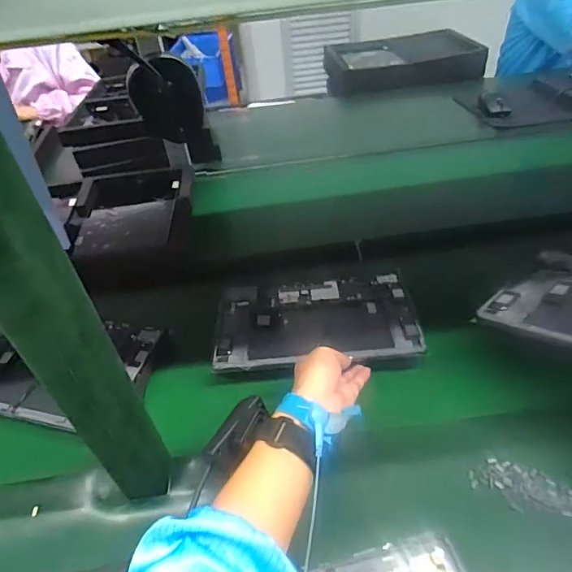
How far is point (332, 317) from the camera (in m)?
0.590
